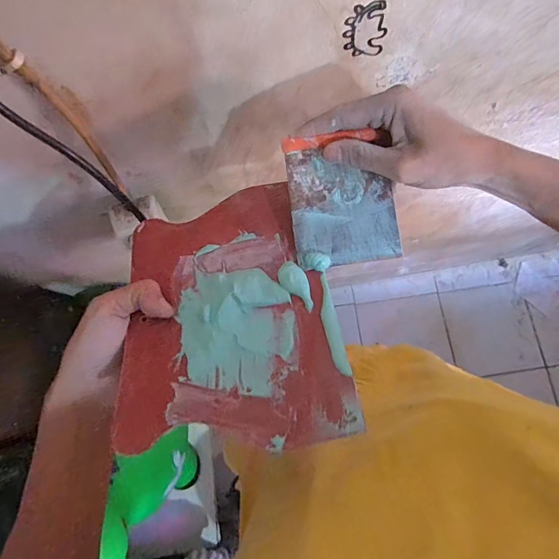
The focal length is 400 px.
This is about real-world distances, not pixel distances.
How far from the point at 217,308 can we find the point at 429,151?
18.3 centimetres

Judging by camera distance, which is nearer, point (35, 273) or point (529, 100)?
point (529, 100)

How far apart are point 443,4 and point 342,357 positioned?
280 millimetres

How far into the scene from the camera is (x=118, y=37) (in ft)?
0.975

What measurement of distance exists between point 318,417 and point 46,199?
0.459m

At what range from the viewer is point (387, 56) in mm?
341

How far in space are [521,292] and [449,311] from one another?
28.7cm

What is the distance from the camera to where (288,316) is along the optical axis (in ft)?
0.917

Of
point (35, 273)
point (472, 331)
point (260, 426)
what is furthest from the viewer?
point (472, 331)

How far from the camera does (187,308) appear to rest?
0.969ft

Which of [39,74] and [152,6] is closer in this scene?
[152,6]

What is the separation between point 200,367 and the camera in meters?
0.267

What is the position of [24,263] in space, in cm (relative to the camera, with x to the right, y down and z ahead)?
(-40.9, -2.8, 67.7)

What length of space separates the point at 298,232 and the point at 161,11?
7.22 inches

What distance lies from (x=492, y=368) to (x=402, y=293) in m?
0.402

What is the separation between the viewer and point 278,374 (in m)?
0.255

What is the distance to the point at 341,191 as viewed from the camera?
30.2 cm

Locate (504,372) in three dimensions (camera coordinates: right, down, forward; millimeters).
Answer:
(785, 323, 1370)

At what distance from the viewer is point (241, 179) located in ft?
1.711

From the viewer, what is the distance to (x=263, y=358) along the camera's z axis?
0.262m

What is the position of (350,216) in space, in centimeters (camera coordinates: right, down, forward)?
(5.5, -4.8, 30.0)

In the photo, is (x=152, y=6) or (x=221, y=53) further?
(x=221, y=53)

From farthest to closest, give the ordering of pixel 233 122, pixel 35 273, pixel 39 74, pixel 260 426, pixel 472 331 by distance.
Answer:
pixel 472 331
pixel 35 273
pixel 233 122
pixel 39 74
pixel 260 426
